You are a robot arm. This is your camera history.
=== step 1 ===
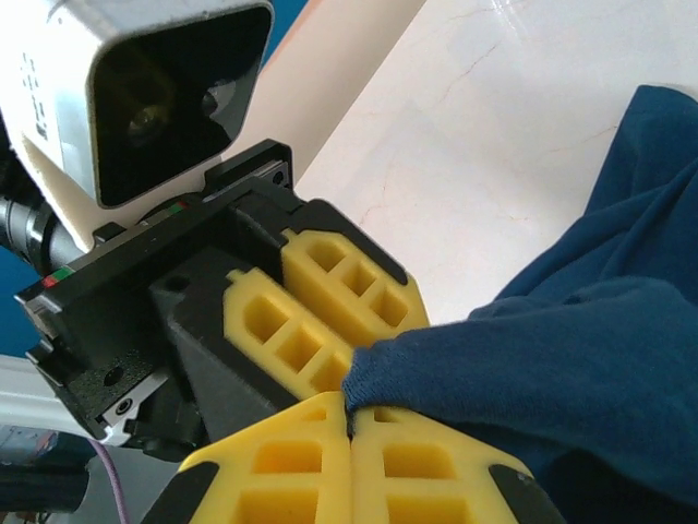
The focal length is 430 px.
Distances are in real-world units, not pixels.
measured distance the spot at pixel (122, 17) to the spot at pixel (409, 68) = 60 cm.
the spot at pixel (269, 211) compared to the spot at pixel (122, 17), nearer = The spot at pixel (122, 17).
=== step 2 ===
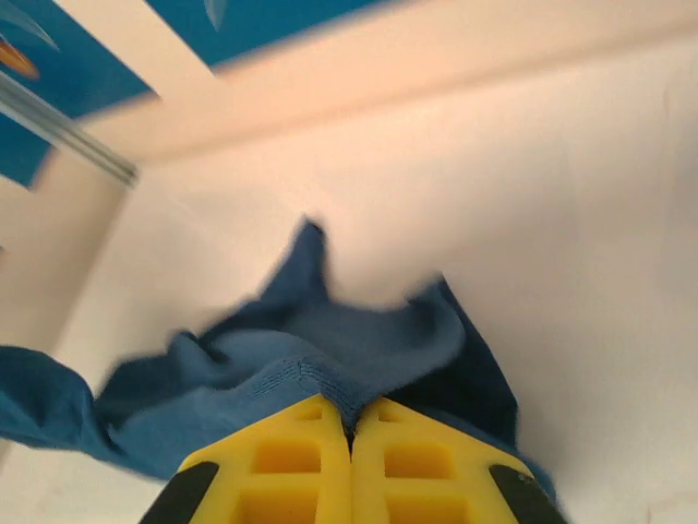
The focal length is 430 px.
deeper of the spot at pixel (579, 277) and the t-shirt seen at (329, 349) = The t-shirt seen at (329, 349).
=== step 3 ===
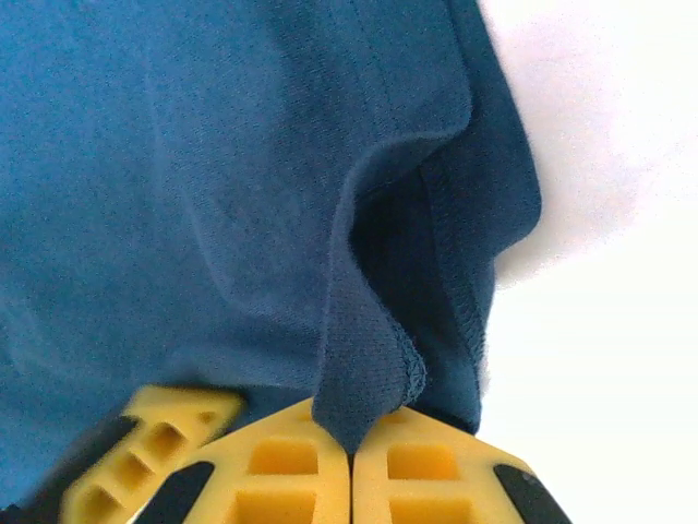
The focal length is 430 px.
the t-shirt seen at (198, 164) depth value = 12 cm.
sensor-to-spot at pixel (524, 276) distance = 11 cm.
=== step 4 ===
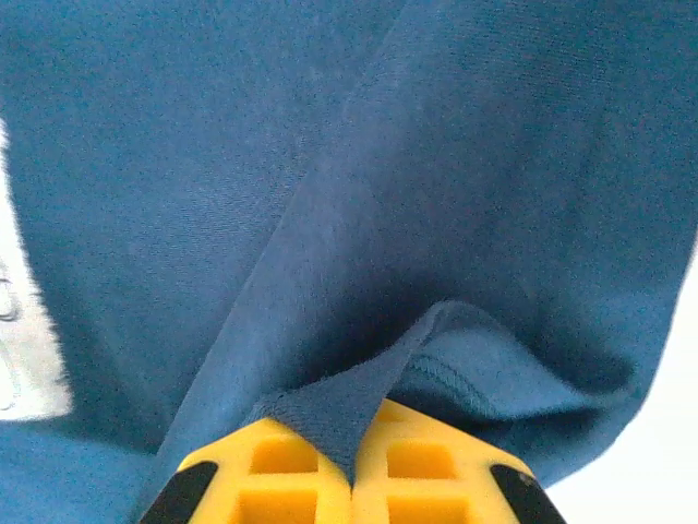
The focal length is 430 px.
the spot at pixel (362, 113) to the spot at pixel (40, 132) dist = 13 cm.
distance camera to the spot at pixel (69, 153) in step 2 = 80 cm.
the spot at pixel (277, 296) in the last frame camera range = 12 cm.
